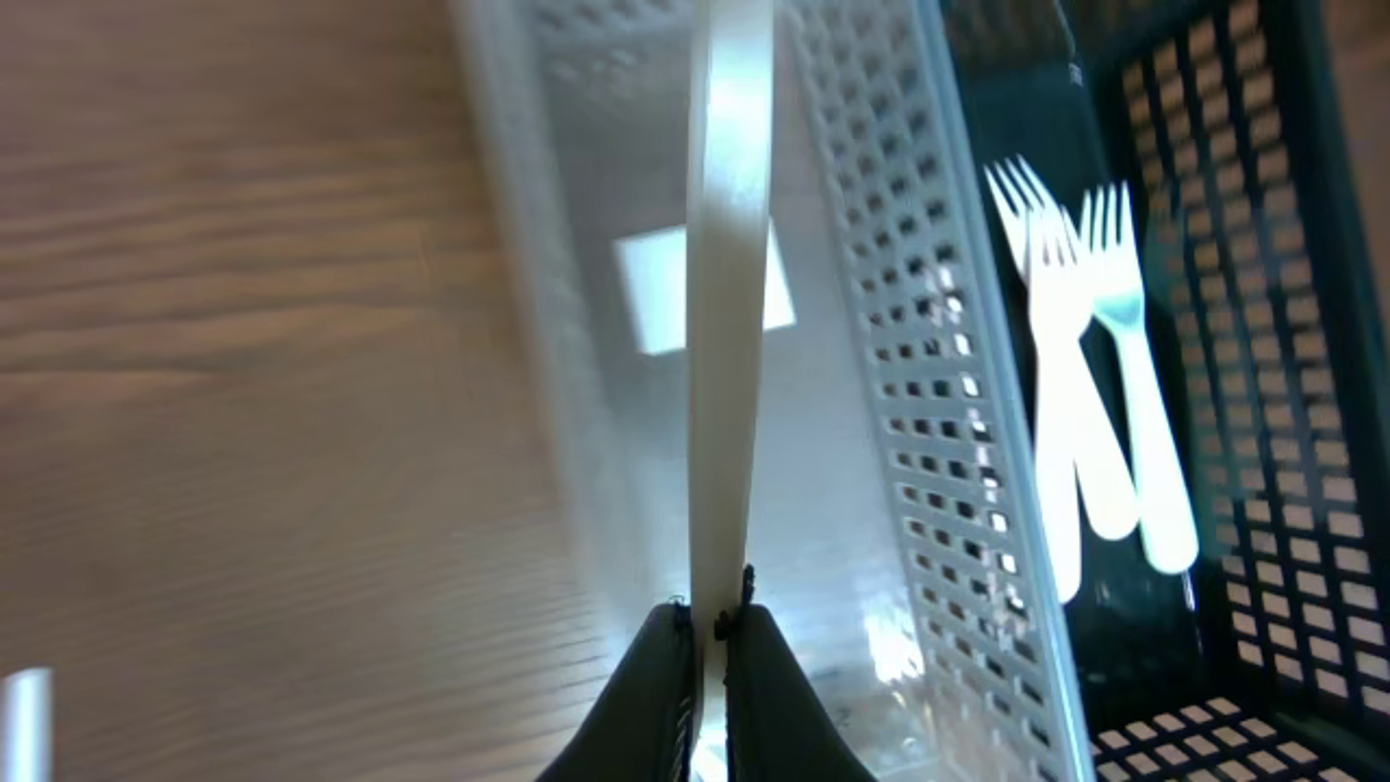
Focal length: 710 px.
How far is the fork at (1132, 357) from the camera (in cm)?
28.8
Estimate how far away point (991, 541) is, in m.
0.211
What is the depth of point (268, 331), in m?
0.256
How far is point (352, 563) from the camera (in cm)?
26.0
